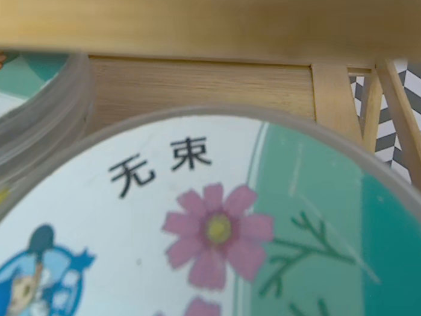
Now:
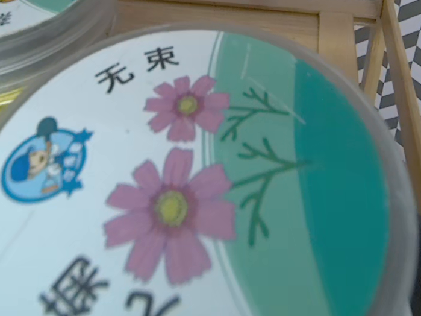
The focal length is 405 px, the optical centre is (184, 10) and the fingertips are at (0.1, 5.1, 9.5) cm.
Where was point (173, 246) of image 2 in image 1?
out of view
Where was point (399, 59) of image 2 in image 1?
[402, 113]
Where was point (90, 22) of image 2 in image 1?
[65, 108]
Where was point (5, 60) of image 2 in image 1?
out of view
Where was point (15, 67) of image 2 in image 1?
out of view
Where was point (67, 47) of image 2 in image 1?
[38, 143]
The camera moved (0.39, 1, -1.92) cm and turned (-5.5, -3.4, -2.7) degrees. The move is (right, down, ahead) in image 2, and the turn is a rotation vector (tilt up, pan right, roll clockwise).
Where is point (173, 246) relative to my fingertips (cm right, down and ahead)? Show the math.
Same point in image 1: out of view, so can't triangulate
Estimated depth ≈ 6.5 cm
Right of the camera ≈ -0.2 cm
Down from the camera ≈ 3.5 cm
From the fingertips = (right, down, depth) - fingertips = (-0.2, 3.5, 6.5) - (0.1, 5.1, 9.5) = (-0.3, -1.6, -3.0) cm
Between the fingers? no
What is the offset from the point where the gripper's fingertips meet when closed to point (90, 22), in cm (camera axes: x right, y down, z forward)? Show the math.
Same point in image 1: (65, 108)
Lens distortion: small, but non-square pixels can throw off triangulation
Estimated depth ≈ 14.6 cm
Right of the camera = (x - centre x) · depth / focal length = (90 - 184) · 14.6 / 405 = -3.4 cm
Down from the camera = (y - centre y) · depth / focal length = (22 - 10) · 14.6 / 405 = 0.4 cm
From the fingertips = (right, down, depth) - fingertips = (-3.4, 0.4, 14.6) - (0.1, 5.1, 9.5) = (-3.5, -4.7, 5.1) cm
Between the fingers? no
